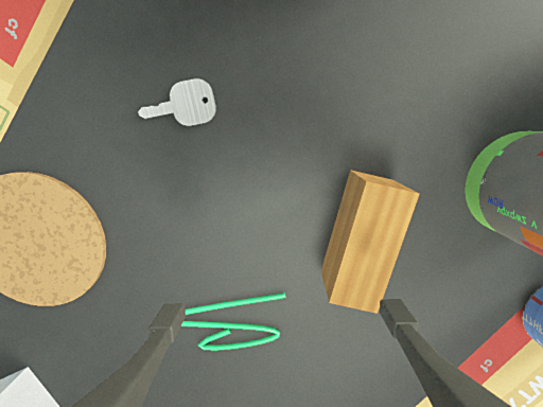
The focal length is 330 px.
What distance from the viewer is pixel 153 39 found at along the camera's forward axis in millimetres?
191

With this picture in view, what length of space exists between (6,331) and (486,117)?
1.183 feet

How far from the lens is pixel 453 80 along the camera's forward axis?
0.19m

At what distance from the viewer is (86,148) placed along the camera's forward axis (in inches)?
8.17

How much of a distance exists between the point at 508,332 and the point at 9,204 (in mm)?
355

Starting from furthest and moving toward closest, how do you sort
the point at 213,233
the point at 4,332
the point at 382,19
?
1. the point at 4,332
2. the point at 213,233
3. the point at 382,19

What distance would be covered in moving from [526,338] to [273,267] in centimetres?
19.1

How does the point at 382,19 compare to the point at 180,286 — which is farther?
the point at 180,286

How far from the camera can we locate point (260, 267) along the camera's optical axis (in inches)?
8.86

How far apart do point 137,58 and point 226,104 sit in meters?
0.06

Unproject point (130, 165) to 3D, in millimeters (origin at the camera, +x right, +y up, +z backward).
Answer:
(-90, 24, -210)

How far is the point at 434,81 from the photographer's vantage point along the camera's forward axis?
193 mm

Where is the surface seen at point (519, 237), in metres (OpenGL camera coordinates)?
(0.130, -0.018, -0.171)

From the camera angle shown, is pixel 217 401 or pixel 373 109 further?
pixel 217 401

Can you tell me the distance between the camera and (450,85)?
19.3 cm

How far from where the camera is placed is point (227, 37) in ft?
0.62

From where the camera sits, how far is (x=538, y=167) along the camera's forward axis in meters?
0.15
